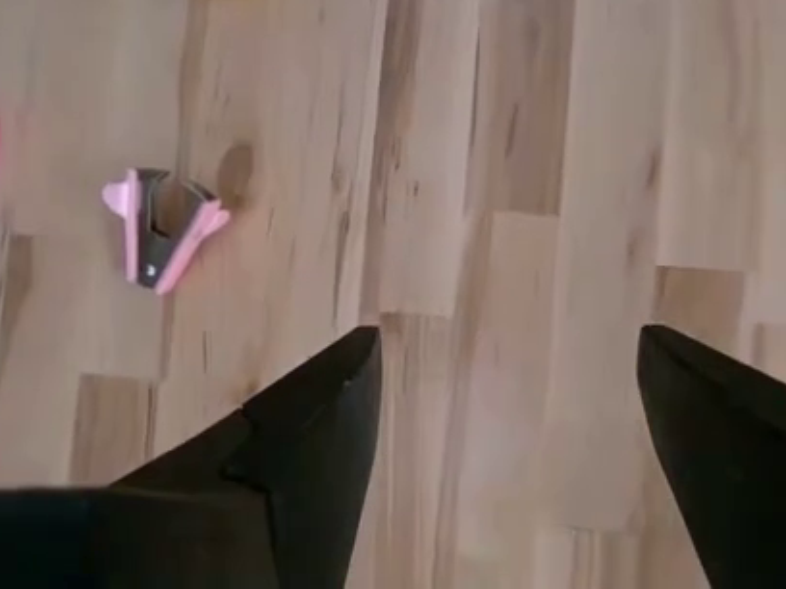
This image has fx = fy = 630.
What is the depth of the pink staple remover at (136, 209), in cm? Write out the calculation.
True size ≈ 4.6 cm
Opposite edges: (106, 184), (191, 254)
Size in the image = √((191 - 106)² + (254 - 184)²) = 110 px
Depth = focal length × true size / size in the image = 630 × 4.6 / 110 = 26.3 cm
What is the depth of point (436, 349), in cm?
28.4
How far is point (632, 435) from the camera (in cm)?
27.4
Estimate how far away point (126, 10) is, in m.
0.306
